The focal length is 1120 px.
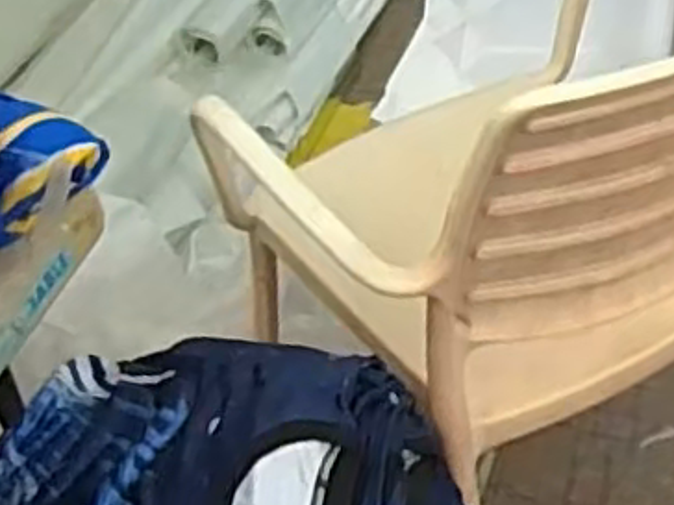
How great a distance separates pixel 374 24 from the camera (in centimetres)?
226.2

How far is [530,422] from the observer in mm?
1024

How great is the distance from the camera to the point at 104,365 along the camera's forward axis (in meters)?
1.051

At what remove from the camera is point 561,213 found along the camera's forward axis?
86.6 cm

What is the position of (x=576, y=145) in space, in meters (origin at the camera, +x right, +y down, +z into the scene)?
(0.170, -0.077, 0.804)

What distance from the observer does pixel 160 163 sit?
5.399 feet

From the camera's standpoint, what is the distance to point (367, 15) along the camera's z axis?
7.285 ft

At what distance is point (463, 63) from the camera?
2.105m

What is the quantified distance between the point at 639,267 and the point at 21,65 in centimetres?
115.4

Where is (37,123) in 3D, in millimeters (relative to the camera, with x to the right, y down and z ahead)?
(-220, -95, 804)

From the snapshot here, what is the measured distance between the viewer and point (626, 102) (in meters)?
0.785

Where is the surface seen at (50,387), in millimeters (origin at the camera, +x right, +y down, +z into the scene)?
(-255, 120, 985)

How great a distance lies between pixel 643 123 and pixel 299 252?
464 mm

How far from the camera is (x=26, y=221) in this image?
30.38 inches
